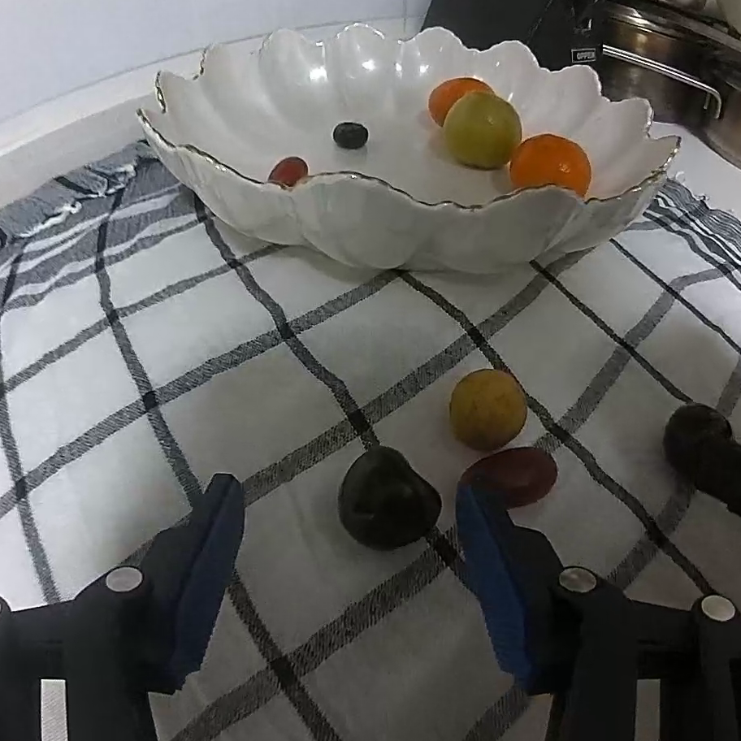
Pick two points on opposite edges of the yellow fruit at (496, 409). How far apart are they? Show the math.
Physical size ≈ 2.6 cm
Opposite edges: (448, 413), (528, 407)
Apparent size = √((528 - 448)² + (413 - 407)²) = 80 px
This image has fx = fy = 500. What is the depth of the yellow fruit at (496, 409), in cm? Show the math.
Distance from the camera = focal length · physical size / apparent size = 500 · 2.6 / 80 = 16.2 cm
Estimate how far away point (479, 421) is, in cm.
15.3
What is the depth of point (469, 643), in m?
0.120
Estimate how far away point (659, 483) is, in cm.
15.0
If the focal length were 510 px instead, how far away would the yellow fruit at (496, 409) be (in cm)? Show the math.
Distance from the camera = focal length · physical size / apparent size = 510 · 2.6 / 80 = 16.6 cm
